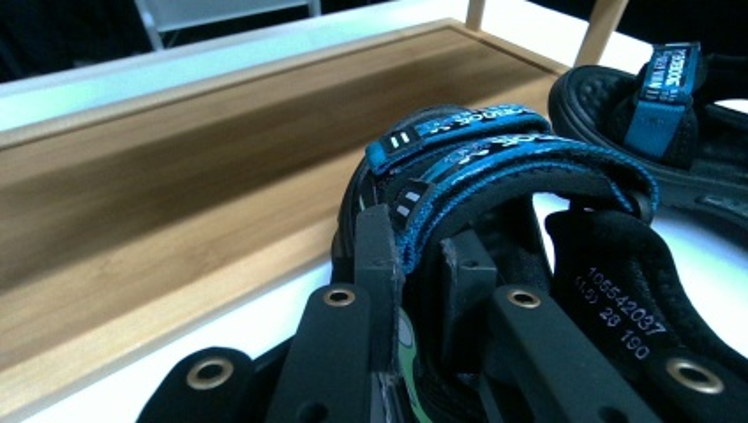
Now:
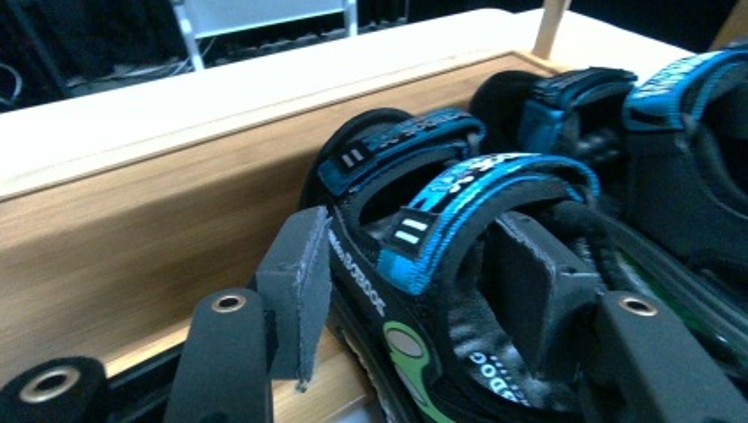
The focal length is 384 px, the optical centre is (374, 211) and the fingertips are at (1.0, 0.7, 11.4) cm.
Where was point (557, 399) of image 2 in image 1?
[419, 202]
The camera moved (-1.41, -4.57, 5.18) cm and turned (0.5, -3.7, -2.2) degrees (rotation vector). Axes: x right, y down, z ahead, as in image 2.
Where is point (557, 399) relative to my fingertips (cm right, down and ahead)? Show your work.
Match in image 1: (419, 202)
Lens distortion: small
Without the rotation = (419, 202) rotated by (-0.5, 3.7, 2.2) degrees = (445, 208)
Disparity in y = 208 − 399 = -191 px
Pixels from centre = 208 − 211 = -3 px
Depth = (focal length × move down − pixels from centre × move ahead) ÷ disparity = (384 × (-4.57) − (-3) × 5.18) ÷ (-191) = (-1754.88 − (-15.54)) ÷ (-191) = -1739.34 ÷ (-191) = 9.1 cm
Right of the camera = (x − centre x) × depth ÷ focal length = (557 − 374) × 9.1 ÷ 384 = 4.3 cm
Down from the camera = (y − centre y) × depth ÷ focal length = (399 − 211) × 9.1 ÷ 384 = 4.5 cm
From the fingertips = (right, down, depth) − fingertips = (4.3, 4.5, 9.1) − (1.0, 0.7, 11.4) = (3.3, 3.8, -2.3) cm
Is that point where the fingertips would close? no
